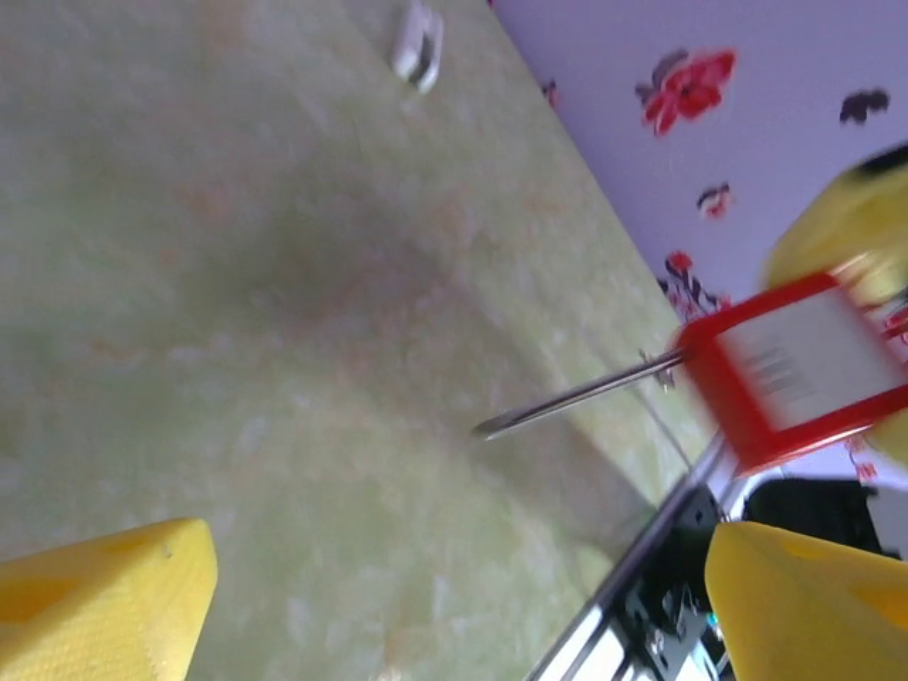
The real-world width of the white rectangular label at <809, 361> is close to 3.0cm.
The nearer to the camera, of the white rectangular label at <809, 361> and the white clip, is the white rectangular label.
